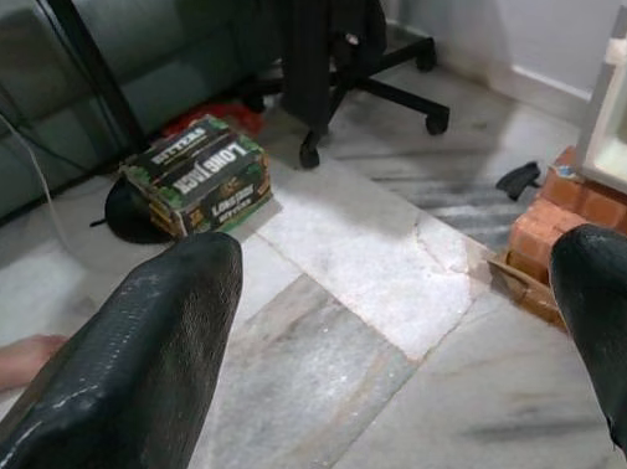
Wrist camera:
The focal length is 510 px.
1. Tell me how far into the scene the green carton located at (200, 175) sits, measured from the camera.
38.7 inches.
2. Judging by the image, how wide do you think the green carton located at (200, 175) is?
10.0 inches.
